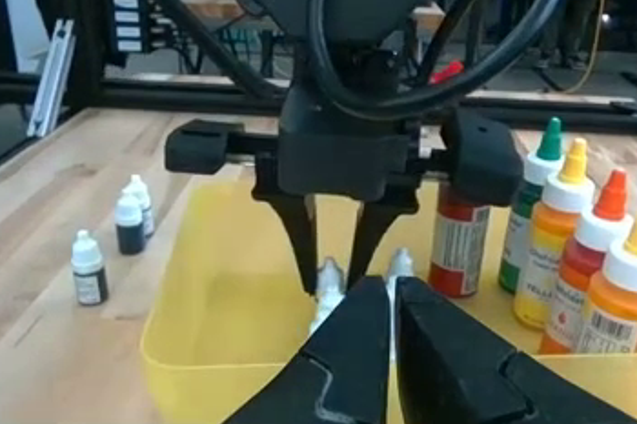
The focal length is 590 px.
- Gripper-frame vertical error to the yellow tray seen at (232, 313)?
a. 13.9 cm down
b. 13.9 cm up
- a. 13.9 cm down
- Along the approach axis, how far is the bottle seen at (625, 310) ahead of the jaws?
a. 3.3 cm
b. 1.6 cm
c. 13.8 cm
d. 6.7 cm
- c. 13.8 cm
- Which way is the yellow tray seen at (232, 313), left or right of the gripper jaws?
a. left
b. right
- a. left
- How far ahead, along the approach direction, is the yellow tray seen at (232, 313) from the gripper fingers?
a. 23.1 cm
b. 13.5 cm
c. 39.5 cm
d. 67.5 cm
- a. 23.1 cm
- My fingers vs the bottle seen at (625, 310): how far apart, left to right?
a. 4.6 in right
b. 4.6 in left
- a. 4.6 in right
